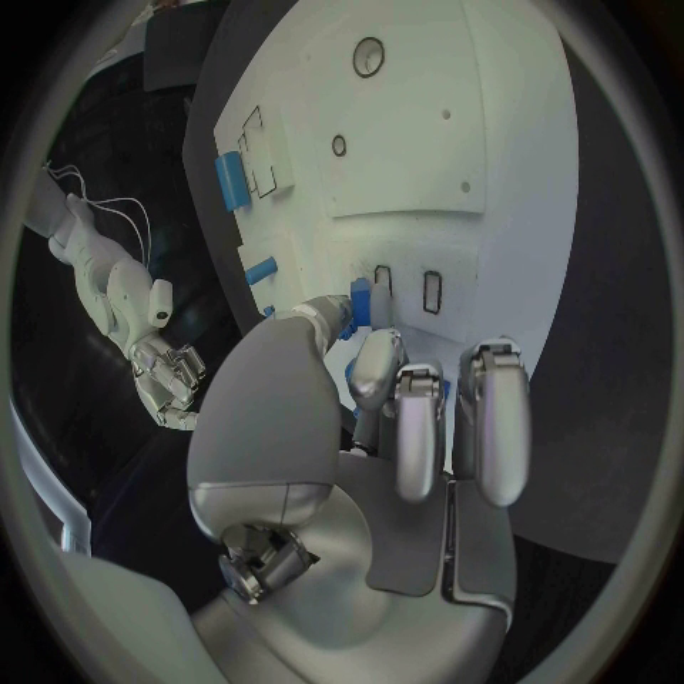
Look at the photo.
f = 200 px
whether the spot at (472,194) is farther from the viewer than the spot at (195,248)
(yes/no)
No
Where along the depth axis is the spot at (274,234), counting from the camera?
8.5 inches
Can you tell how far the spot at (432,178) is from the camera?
3.3 inches
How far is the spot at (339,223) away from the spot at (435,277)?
3.3 inches
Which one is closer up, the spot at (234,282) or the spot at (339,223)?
The spot at (339,223)
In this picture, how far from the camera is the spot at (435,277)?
4.4 inches
